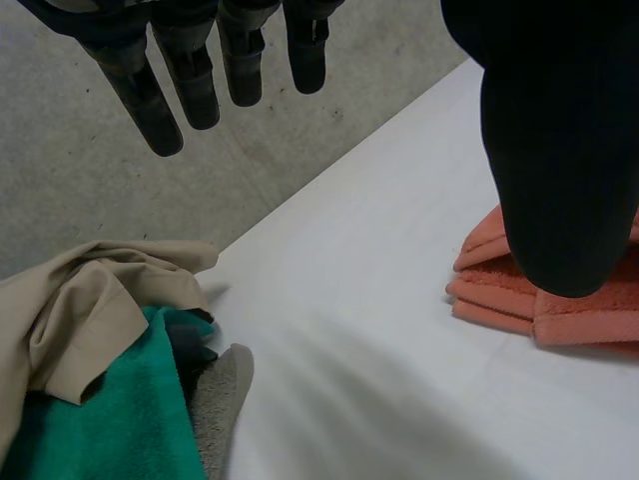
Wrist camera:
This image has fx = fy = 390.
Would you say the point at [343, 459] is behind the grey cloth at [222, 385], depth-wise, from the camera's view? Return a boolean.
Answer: False
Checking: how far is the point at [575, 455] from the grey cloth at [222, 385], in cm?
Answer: Roughly 23.0 centimetres
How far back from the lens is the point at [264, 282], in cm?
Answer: Roughly 48.5 centimetres
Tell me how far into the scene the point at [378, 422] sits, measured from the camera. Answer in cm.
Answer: Roughly 23.5 centimetres
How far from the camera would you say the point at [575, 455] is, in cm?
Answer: Roughly 16.9 centimetres
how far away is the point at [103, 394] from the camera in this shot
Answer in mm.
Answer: Roughly 247 millimetres
